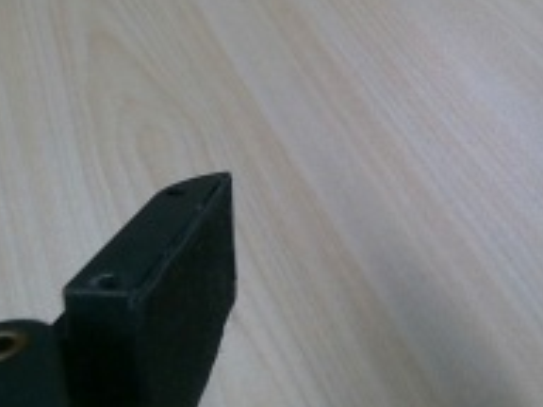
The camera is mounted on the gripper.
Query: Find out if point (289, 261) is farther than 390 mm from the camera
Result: No.
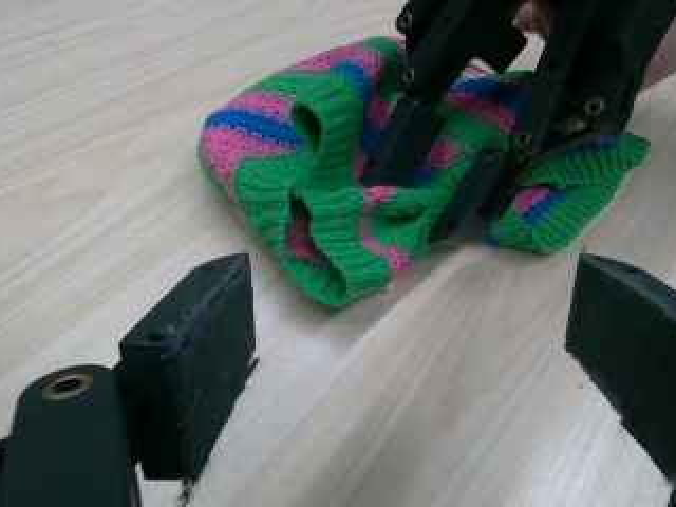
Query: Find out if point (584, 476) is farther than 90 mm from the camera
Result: Yes.
